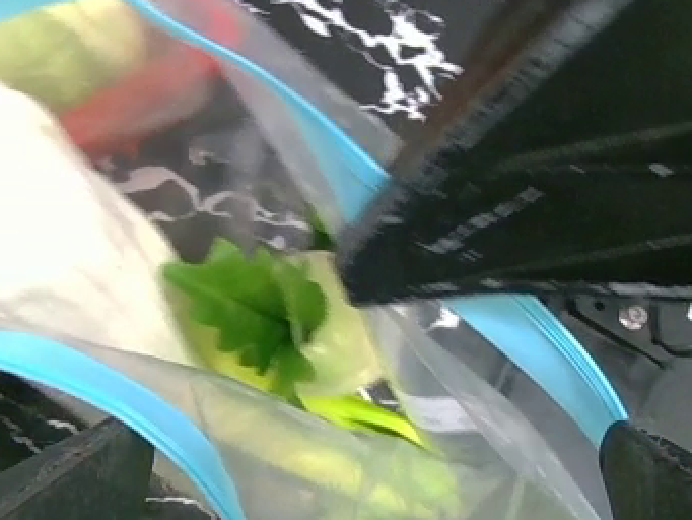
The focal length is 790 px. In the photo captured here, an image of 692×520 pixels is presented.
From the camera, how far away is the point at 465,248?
136 millimetres

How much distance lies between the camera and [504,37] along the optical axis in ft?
0.41

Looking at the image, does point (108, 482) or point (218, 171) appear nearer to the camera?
point (108, 482)

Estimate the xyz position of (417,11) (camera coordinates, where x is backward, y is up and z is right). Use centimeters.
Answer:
(-46.4, 14.1, 4.1)

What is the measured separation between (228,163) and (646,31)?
306 millimetres

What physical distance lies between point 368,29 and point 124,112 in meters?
0.16

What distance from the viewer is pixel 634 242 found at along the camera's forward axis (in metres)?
0.13

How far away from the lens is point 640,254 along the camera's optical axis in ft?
0.44

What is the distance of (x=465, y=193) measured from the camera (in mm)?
130

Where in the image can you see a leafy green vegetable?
(252, 307)

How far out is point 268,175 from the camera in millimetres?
403

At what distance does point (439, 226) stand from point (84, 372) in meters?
0.07

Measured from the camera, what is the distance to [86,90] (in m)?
0.33

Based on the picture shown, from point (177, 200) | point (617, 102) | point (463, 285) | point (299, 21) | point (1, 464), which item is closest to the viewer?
point (617, 102)

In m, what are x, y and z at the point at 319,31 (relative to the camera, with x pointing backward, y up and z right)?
(-0.444, 0.123, -0.014)

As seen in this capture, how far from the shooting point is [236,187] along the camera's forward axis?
400 mm

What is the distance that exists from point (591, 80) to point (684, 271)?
3.7 cm

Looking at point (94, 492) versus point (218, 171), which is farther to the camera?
point (218, 171)
